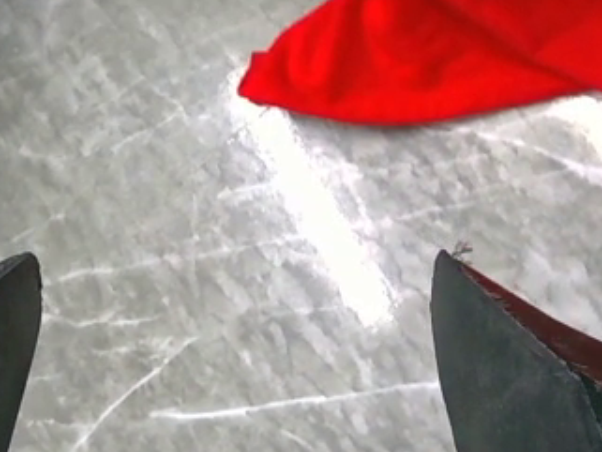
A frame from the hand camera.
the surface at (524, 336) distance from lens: 0.103 m
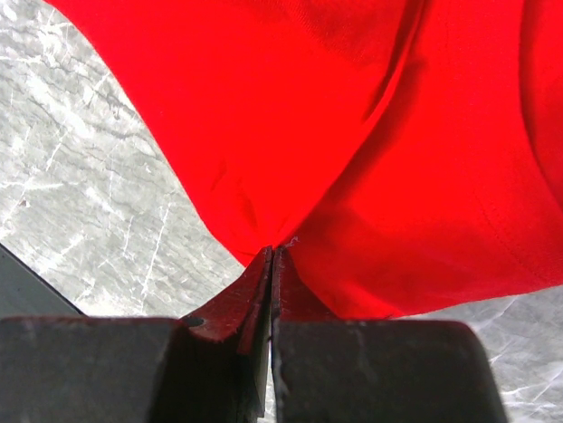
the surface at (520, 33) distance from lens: 0.108 m
